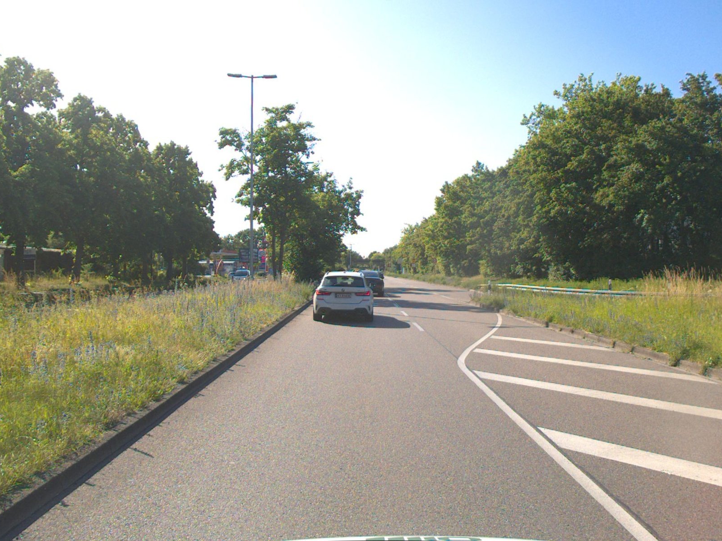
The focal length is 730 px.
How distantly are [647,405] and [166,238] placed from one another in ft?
245

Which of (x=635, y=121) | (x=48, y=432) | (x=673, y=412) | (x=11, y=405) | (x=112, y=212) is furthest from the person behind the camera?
(x=112, y=212)

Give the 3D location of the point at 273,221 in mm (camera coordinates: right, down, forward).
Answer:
(-5151, -2750, 43251)

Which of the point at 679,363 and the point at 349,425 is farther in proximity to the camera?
the point at 679,363

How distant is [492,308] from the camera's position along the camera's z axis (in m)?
29.4

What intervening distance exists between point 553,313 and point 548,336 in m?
4.45

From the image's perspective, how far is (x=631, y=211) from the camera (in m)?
45.7

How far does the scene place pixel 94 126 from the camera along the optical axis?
2358 inches

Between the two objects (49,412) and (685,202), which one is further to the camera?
(685,202)

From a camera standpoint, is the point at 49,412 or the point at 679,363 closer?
the point at 49,412

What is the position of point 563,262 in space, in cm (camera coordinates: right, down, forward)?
(1530, -58, 5446)

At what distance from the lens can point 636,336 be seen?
48.2 ft

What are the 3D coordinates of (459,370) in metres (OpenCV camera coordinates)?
(1.53, 1.48, 11.22)

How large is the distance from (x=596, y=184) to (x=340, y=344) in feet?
121

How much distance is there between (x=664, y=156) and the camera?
40.9 m

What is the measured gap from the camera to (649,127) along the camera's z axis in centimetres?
4140

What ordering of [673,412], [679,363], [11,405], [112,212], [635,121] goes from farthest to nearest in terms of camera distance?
[112,212] → [635,121] → [679,363] → [673,412] → [11,405]

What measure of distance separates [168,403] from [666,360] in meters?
8.98

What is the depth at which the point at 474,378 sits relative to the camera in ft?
34.1

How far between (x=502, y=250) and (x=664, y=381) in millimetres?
57262

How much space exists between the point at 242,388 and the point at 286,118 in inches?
1361

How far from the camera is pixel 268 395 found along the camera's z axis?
8905 millimetres

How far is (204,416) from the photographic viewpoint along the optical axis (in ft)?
25.1
